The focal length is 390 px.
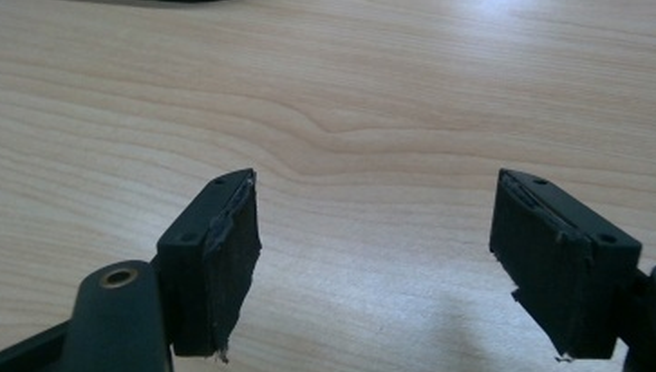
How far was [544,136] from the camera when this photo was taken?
0.538 ft

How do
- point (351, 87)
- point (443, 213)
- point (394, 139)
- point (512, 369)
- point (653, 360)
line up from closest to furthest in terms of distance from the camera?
point (653, 360) < point (512, 369) < point (443, 213) < point (394, 139) < point (351, 87)

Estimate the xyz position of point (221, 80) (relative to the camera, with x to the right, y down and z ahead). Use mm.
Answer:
(-56, -56, 207)

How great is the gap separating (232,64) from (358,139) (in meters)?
0.089

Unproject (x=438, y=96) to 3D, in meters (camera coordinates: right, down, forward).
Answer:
(0.052, -0.042, 0.183)

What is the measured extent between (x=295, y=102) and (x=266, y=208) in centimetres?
6.0

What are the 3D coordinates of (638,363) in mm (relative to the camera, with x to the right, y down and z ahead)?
(51, 29, 63)

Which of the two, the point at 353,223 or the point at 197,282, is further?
the point at 353,223

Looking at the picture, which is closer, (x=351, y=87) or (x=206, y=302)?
(x=206, y=302)

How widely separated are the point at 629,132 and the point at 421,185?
9.2cm

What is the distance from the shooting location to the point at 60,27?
0.253m

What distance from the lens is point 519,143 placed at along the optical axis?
16.3 centimetres

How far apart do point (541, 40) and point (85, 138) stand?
9.23 inches

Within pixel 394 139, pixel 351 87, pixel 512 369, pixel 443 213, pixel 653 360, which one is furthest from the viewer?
pixel 351 87

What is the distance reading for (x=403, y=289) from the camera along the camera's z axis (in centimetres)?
13.6

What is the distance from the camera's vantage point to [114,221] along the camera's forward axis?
0.166 metres

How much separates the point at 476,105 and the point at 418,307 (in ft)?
0.321

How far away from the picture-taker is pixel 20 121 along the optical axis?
207 mm

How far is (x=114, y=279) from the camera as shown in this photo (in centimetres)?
6.9

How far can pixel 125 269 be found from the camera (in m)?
0.069

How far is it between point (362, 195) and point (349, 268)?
3.1cm

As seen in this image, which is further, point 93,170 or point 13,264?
point 93,170

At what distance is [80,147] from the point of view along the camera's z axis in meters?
0.191
